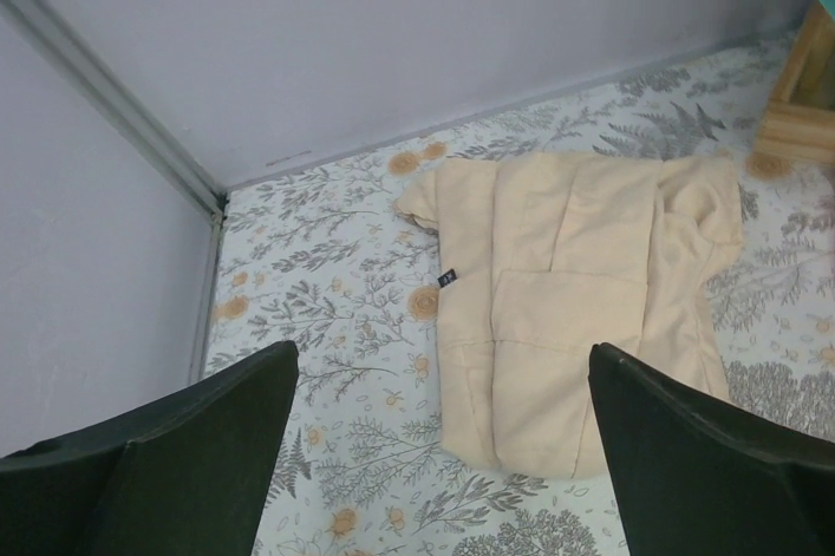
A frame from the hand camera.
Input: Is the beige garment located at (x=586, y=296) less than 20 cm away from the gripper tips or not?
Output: no
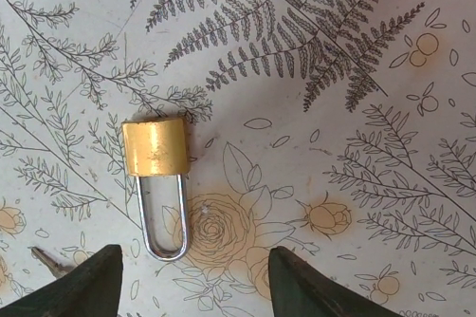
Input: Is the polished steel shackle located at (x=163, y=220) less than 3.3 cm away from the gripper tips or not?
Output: no
